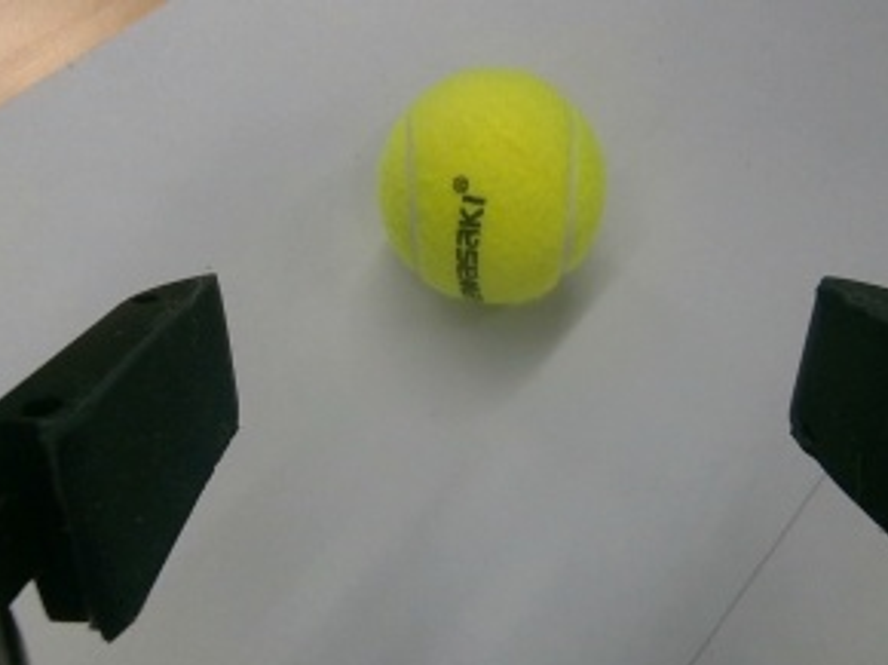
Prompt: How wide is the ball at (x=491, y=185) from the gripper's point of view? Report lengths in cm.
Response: 6.1

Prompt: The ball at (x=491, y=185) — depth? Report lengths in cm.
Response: 16.5

